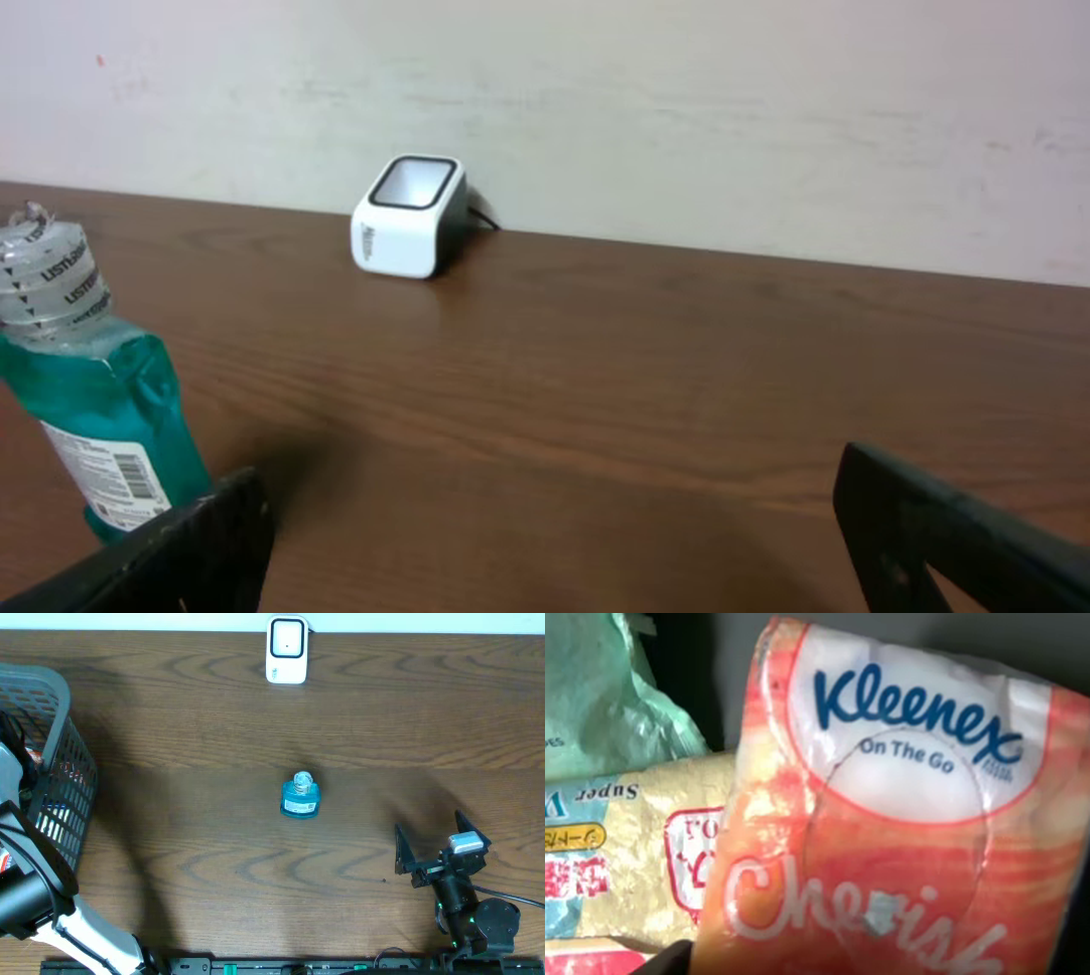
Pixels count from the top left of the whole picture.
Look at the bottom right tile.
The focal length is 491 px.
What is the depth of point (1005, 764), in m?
0.063
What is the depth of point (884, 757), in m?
0.064
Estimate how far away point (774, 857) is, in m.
0.068
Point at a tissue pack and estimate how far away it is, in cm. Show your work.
Pixel: (895, 858)
Edges: (719, 839), (1068, 908)
Span in pixels = √((1068 − 719)² + (908 − 839)²) = 356 px
True span ≈ 5.0 cm
Distance from the camera = focal length × true span / span in pixels = 491 × 5.0 / 356 = 6.9 cm
